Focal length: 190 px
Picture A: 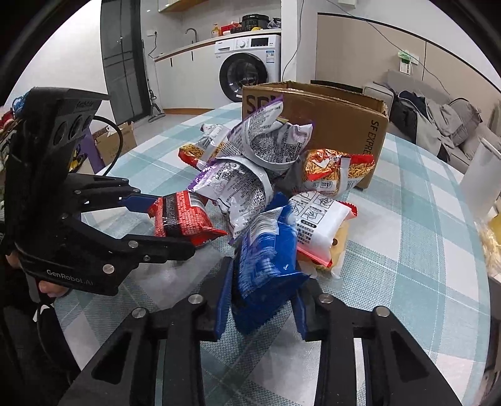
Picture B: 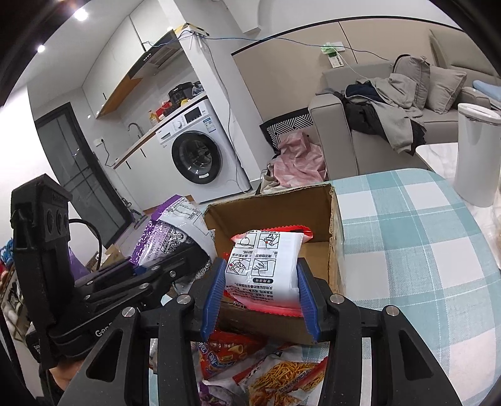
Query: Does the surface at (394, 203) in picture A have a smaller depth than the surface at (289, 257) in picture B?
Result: no
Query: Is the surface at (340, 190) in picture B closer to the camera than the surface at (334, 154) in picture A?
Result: no
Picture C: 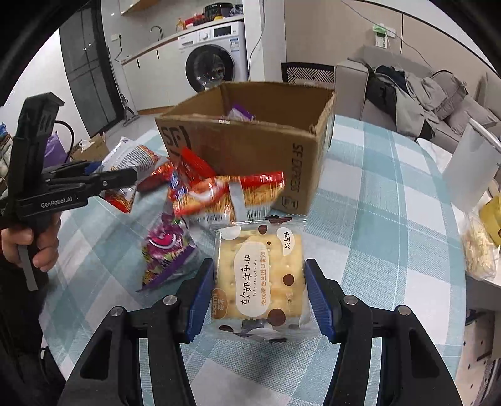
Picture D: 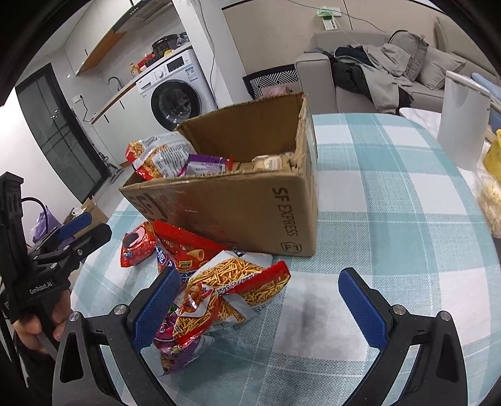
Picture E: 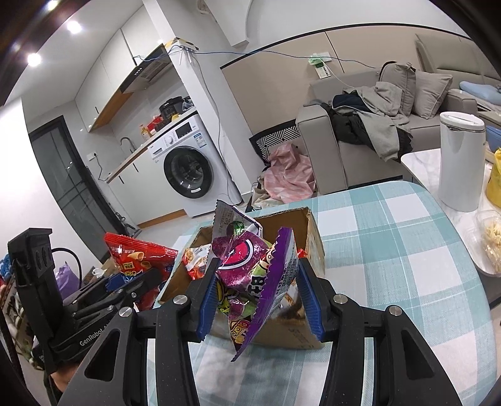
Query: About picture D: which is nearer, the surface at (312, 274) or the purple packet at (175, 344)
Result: the purple packet at (175, 344)
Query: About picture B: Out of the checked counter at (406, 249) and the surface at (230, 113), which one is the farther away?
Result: the surface at (230, 113)
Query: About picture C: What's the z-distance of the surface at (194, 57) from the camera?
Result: approximately 126.4 centimeters
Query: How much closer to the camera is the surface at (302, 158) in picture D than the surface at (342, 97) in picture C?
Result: 91.7 centimeters
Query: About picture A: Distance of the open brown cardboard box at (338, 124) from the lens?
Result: approximately 18.7 centimeters
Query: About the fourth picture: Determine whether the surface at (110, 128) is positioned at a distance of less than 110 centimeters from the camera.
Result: no
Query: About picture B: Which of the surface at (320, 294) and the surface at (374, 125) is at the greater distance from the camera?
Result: the surface at (374, 125)
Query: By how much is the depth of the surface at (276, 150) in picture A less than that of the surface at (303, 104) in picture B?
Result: 177.3 centimeters
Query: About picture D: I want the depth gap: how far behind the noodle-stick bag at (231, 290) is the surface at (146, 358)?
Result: approximately 3.1 centimeters
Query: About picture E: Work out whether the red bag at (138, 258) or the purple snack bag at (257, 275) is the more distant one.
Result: the red bag
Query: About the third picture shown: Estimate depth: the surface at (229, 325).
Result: approximately 9.5 centimeters
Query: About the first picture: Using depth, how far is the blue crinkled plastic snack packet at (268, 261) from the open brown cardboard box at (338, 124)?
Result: approximately 18.2 centimeters
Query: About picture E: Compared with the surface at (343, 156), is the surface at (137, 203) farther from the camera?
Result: yes
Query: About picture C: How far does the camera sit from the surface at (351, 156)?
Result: approximately 28.1 centimeters
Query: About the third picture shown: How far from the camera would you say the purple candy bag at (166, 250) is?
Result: approximately 13.8 centimeters
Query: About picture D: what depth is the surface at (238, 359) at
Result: approximately 12.8 centimeters
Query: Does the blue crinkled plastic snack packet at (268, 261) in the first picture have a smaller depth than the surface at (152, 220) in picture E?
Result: yes
